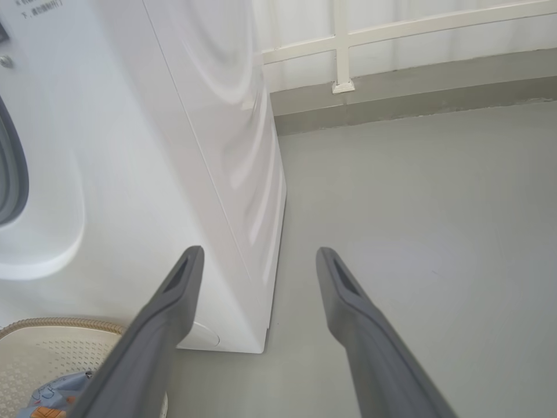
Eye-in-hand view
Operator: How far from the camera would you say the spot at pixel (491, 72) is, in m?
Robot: 0.915m from the camera.
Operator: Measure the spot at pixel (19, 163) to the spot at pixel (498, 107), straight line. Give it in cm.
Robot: Estimated: 110.1cm.
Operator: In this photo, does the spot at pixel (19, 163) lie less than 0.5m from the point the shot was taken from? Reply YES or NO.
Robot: YES
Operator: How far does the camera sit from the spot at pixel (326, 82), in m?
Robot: Depth: 1.106m.
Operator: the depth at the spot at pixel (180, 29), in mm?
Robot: 231mm from the camera.
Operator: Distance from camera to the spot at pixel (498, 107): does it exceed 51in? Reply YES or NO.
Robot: NO
